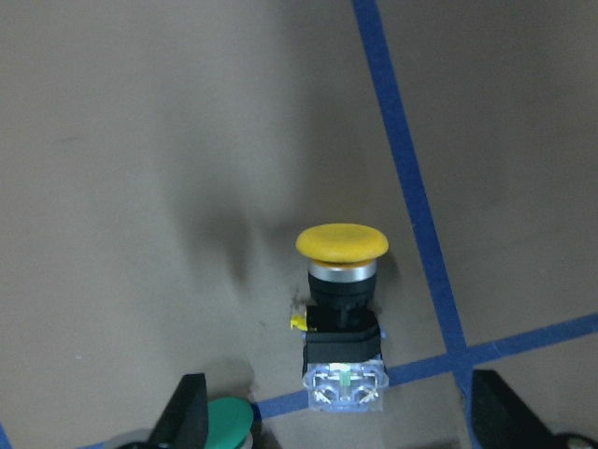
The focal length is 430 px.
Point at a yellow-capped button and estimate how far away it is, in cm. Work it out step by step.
Location: (334, 242)
Endpoints: (296, 243), (388, 243)
Size in the image = 388 - 296 = 92 px
Actual size ≈ 3.6 cm
Distance from the camera = focal length × actual size / size in the image = 430 × 3.6 / 92 = 16.8 cm
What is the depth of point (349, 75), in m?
0.184
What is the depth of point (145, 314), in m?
0.206
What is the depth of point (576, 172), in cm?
19.0
